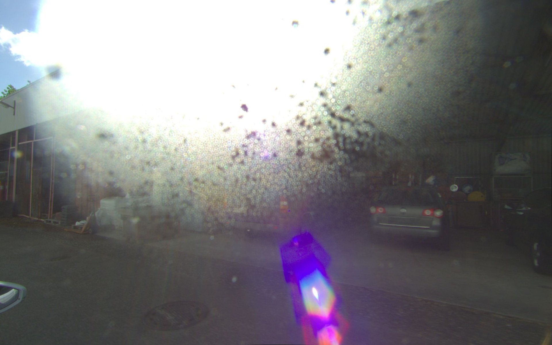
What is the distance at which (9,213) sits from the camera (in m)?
12.5

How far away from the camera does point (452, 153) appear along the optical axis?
1589 cm

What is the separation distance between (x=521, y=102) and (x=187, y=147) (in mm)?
21078

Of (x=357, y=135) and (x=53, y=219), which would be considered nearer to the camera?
(x=53, y=219)

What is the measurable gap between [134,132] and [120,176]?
34.2 ft

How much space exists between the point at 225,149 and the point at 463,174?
16301 mm

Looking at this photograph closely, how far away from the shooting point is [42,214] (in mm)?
11380

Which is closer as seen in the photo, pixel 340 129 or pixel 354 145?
pixel 340 129

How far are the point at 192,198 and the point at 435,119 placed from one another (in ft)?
37.2

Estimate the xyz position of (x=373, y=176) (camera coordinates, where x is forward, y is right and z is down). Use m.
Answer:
(16.39, 5.61, -0.08)

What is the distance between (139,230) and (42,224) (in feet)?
18.6

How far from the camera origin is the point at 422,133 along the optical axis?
50.2ft

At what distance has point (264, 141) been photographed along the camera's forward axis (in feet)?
63.9

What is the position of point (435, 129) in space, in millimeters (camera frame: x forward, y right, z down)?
(14491, 8183, -2392)

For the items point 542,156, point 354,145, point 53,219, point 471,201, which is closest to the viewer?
point 53,219

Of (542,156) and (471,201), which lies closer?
(471,201)

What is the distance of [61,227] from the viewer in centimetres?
953

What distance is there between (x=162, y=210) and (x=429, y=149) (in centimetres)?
1518

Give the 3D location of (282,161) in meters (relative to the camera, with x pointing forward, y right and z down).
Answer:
(6.47, 0.13, -0.37)

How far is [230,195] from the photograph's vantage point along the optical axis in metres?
7.20

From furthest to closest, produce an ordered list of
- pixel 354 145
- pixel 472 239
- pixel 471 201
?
pixel 354 145 → pixel 471 201 → pixel 472 239

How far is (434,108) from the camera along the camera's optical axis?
1142cm

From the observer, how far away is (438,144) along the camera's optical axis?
16300mm
